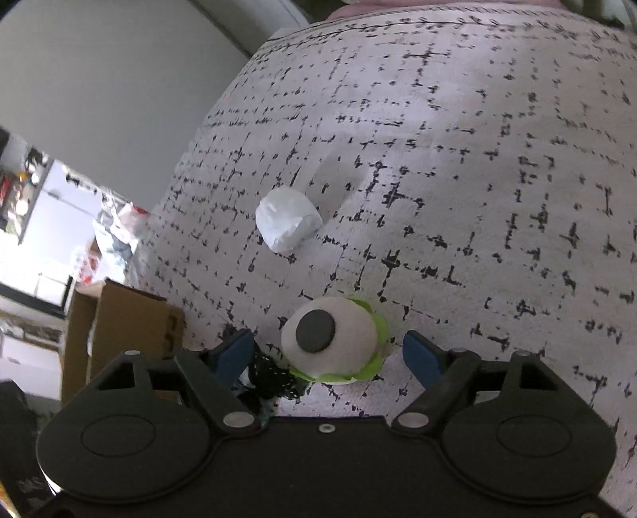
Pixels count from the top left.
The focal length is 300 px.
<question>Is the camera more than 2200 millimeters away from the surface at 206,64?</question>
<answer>No</answer>
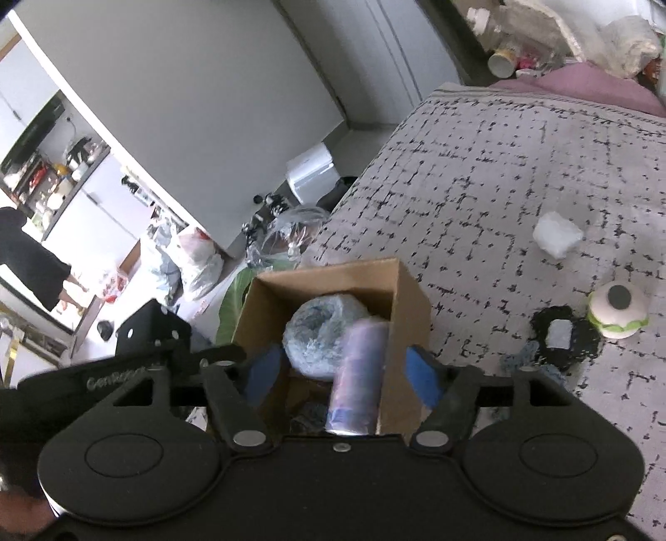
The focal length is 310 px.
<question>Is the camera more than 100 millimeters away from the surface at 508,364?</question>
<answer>Yes</answer>
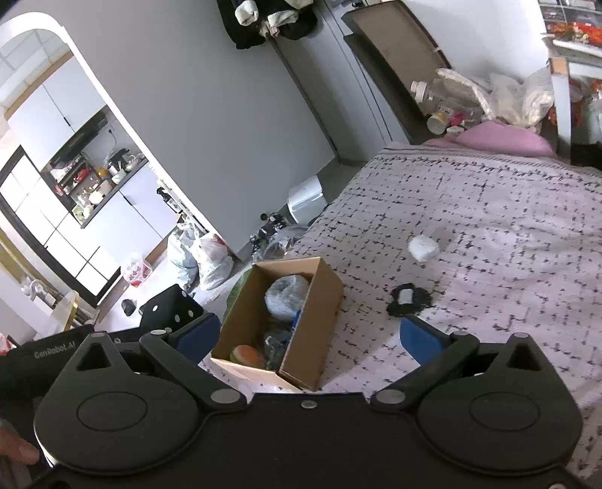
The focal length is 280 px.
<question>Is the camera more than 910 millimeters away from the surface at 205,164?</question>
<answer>Yes</answer>
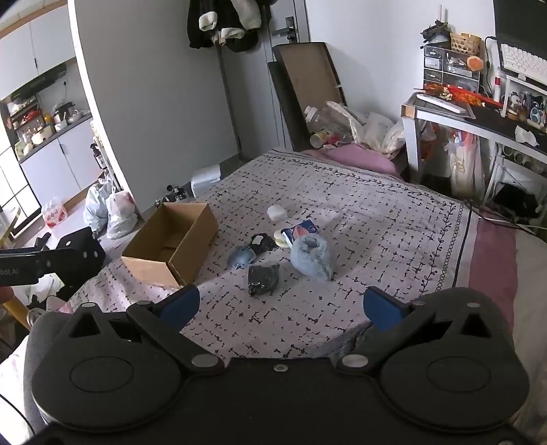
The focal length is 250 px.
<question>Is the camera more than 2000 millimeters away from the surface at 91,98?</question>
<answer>No</answer>
